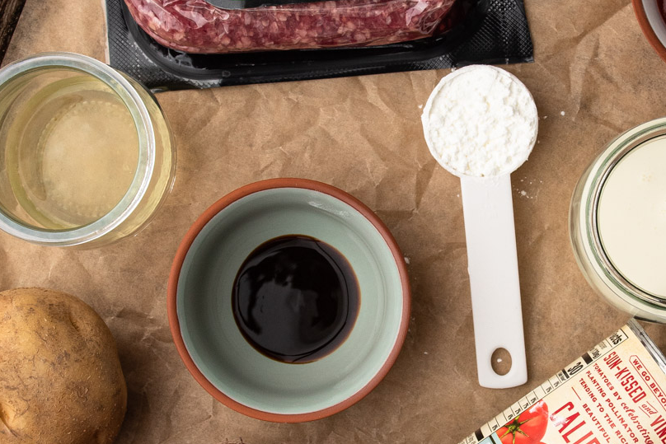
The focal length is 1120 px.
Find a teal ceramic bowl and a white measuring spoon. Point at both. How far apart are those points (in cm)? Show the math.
Teal ceramic bowl: at (222, 329), depth ≈ 43.3 cm
White measuring spoon: at (484, 165), depth ≈ 42.7 cm
Offset in the image plane ≈ 11.9 cm
Depth offset = 43.3 - 42.7 = 0.6 cm
Straight-line distance = √(offset in the image plane² + depth offset²) = √(11.9² + 0.6²) = 11.9 cm
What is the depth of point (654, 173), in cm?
40.3
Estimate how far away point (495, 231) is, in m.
0.431
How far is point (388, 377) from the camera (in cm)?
43.4
